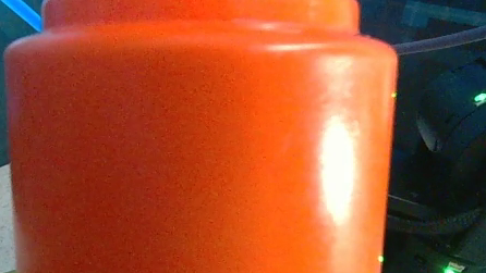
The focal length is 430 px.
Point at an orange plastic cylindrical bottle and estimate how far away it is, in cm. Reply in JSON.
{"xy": [201, 100], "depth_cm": 4.4}
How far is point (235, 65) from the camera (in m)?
0.044
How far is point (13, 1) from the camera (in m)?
0.528
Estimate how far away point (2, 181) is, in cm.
56.2
